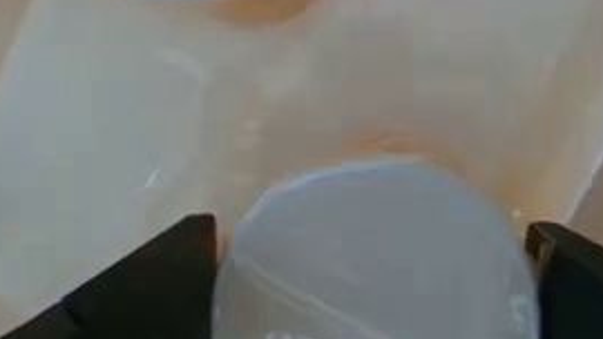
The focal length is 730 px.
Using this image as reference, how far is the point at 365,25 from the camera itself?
0.559 ft

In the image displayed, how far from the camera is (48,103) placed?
0.180 m

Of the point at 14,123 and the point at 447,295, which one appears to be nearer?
the point at 447,295

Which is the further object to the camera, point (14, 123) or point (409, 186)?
point (14, 123)

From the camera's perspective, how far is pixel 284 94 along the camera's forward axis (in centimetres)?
17.5

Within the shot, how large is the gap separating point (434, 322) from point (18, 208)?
12.4 cm

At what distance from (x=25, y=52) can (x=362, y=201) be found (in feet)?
0.386

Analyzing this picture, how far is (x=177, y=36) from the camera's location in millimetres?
176

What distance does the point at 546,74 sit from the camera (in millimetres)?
168

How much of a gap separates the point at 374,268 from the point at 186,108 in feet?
0.305

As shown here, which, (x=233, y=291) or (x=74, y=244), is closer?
(x=233, y=291)

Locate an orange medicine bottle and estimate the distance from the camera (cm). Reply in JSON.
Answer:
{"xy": [371, 311], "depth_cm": 9.8}

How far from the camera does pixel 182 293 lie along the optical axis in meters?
0.086

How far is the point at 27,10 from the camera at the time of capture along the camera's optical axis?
179 millimetres

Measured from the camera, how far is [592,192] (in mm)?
171

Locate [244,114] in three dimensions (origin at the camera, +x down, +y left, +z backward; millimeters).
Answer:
(-13, 14, -176)

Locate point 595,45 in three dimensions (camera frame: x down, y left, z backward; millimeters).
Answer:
(-29, -69, -167)
